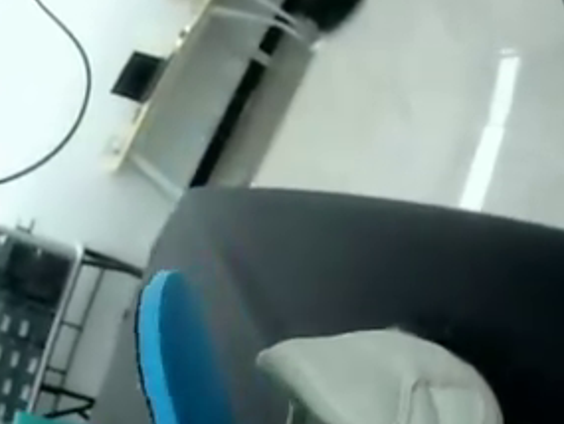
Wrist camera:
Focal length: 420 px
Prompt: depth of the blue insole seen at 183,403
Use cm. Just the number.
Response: 8.5

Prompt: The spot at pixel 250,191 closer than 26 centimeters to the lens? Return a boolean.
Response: False

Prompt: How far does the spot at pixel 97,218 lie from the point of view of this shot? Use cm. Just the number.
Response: 266.0

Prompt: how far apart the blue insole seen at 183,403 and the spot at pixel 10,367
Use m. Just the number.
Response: 2.821

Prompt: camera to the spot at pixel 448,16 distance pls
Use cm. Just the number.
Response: 160.7

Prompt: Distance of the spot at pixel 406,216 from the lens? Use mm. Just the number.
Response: 273

